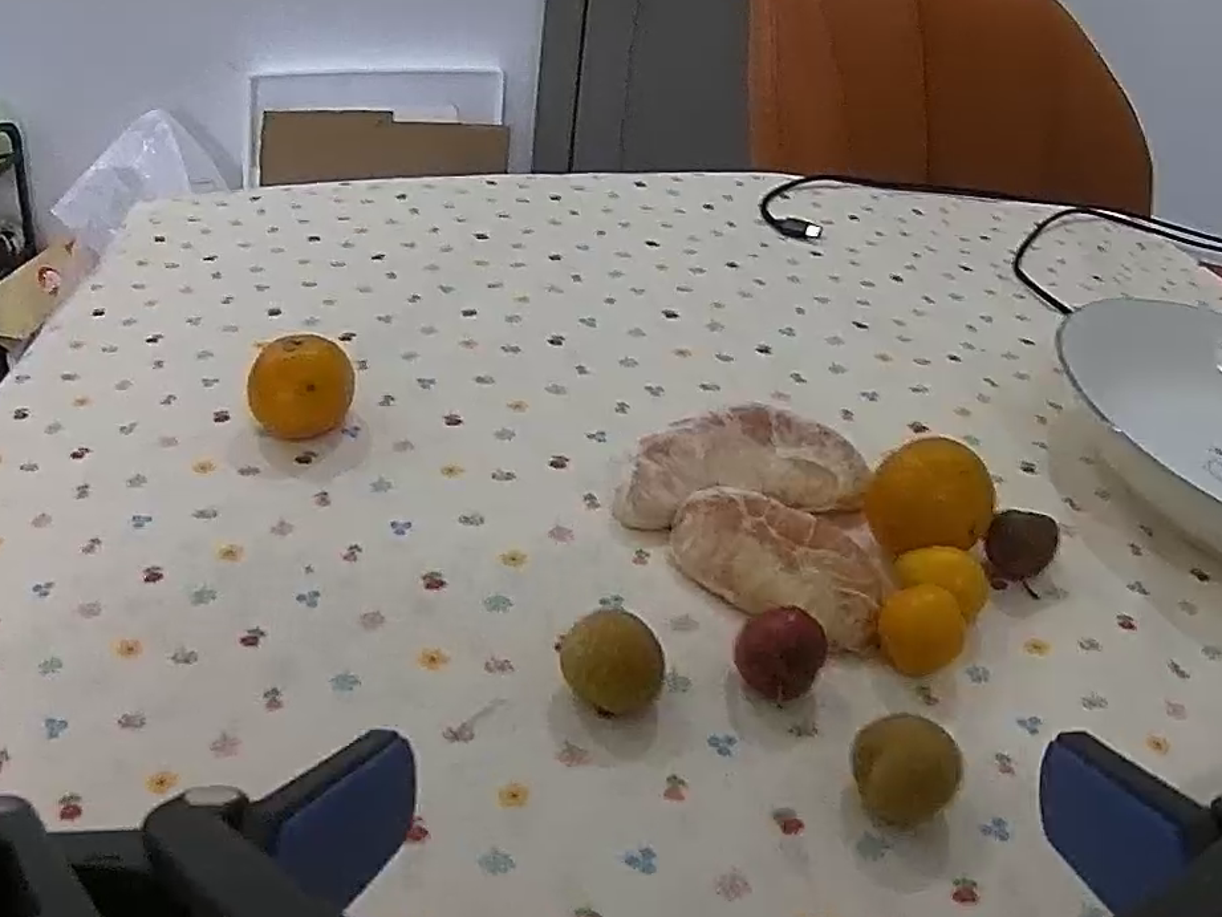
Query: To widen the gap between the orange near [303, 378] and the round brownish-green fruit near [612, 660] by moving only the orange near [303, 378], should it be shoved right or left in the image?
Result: Left
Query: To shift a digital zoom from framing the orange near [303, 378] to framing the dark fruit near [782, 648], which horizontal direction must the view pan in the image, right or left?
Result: Right
